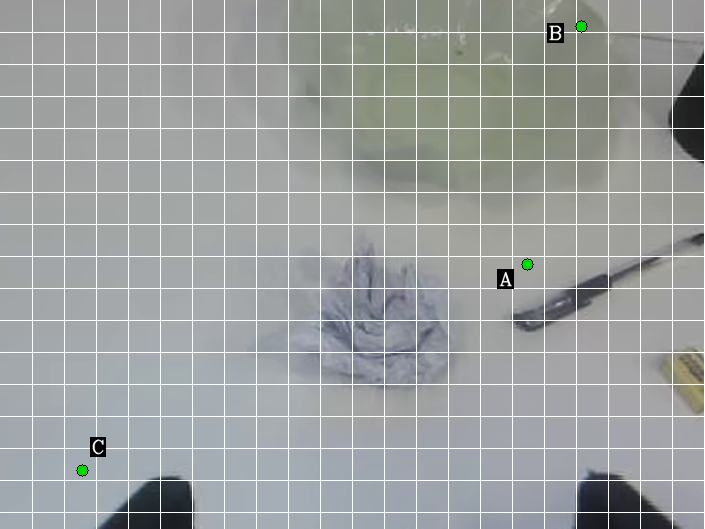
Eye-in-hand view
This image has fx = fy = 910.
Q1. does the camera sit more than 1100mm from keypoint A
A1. no

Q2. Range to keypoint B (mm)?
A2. about 586mm

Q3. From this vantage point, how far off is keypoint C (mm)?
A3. about 411mm

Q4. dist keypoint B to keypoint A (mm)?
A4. about 168mm

